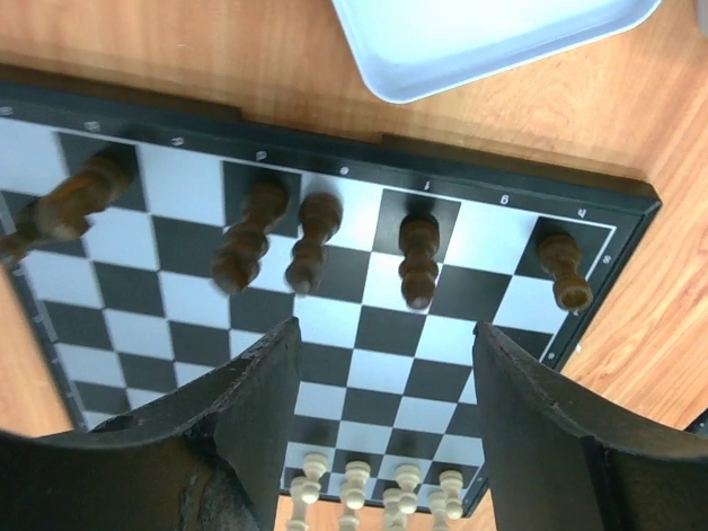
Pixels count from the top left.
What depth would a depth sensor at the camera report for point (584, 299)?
about 6.9 inches

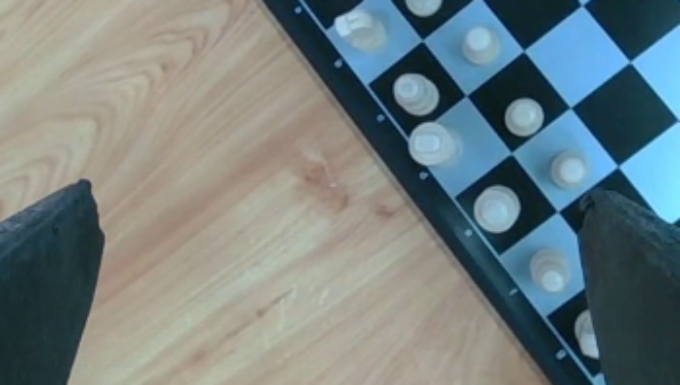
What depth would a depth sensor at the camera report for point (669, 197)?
about 13.8 inches

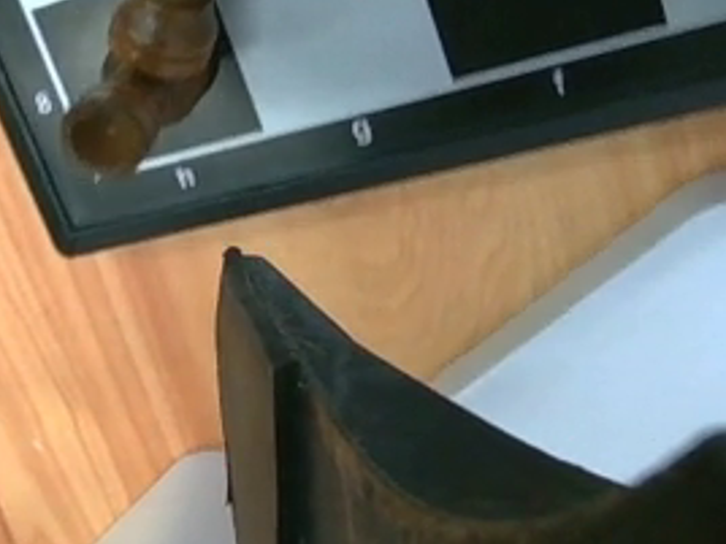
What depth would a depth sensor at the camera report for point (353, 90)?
about 7.4 inches

